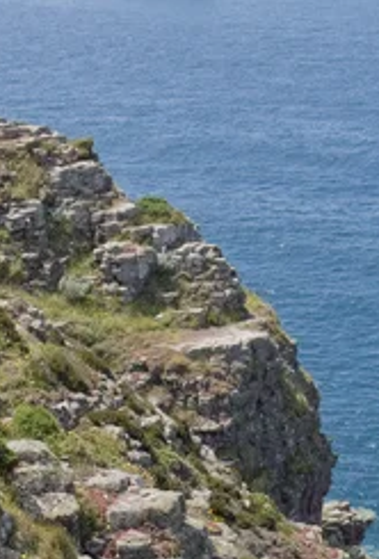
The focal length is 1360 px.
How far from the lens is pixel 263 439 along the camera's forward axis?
54.8 metres

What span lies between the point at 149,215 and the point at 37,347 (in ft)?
69.3

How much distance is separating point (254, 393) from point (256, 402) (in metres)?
0.46

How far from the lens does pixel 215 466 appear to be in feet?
148

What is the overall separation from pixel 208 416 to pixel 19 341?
12.5 m

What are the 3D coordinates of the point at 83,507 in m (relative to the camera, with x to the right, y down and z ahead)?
(-2.11, 4.52, 26.68)

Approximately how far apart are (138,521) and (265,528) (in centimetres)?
1147

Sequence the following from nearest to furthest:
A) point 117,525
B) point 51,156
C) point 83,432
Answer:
point 117,525
point 83,432
point 51,156

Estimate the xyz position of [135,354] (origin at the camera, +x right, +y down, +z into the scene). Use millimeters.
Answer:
(-2127, 2992, 53827)

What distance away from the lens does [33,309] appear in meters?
48.1

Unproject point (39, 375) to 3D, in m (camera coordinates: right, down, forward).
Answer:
(-4.25, 2.73, 38.63)

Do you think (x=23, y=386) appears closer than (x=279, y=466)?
Yes

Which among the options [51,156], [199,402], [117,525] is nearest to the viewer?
[117,525]

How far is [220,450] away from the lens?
5169 cm

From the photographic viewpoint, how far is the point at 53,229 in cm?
6010

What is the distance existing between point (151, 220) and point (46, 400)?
25.7 m

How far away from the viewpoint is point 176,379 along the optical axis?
52.4 metres

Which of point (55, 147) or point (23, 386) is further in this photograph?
point (55, 147)

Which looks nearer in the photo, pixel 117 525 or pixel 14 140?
pixel 117 525

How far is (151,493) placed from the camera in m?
27.6

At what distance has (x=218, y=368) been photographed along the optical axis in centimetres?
5316

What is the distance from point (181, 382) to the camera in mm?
52379

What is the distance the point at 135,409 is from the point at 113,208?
65.6 feet
